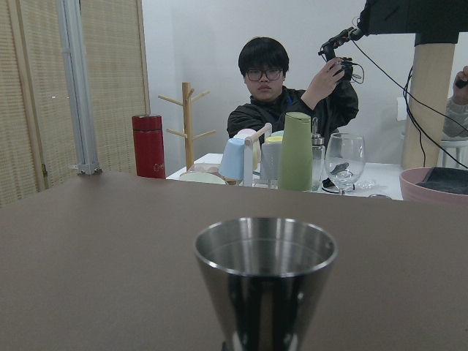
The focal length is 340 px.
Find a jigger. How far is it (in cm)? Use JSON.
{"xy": [265, 266], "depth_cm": 20.7}
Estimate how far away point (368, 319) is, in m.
0.298
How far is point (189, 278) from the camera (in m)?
0.360
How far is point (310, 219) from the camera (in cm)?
50.2
